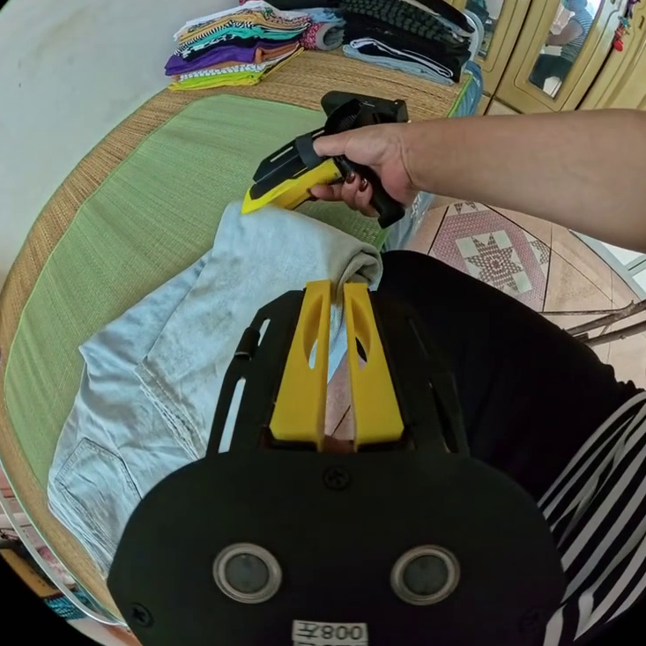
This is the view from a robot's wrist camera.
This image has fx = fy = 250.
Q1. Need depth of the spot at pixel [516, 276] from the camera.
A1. The camera is 50.2 in from the spot at pixel [516, 276].

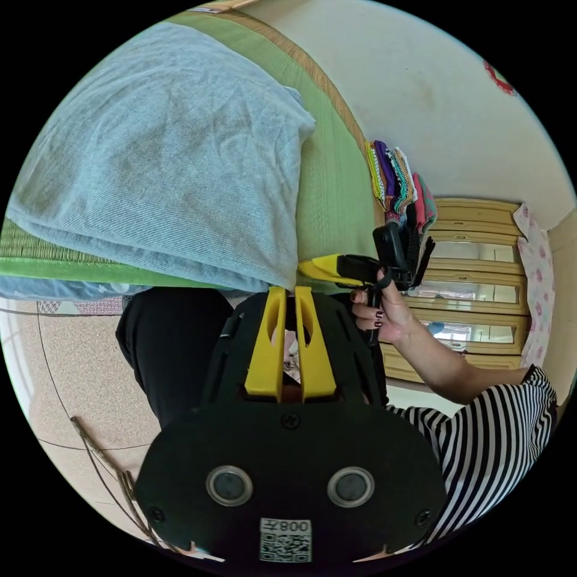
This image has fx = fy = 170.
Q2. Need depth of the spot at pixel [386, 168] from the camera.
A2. The camera is 36.8 in from the spot at pixel [386, 168].

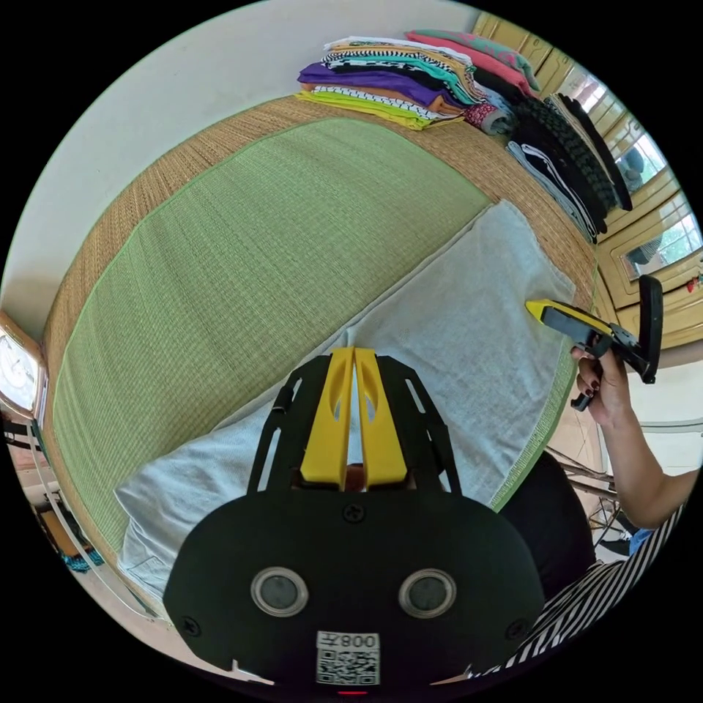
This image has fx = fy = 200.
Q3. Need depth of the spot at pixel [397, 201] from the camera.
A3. The camera is 12.6 in from the spot at pixel [397, 201].

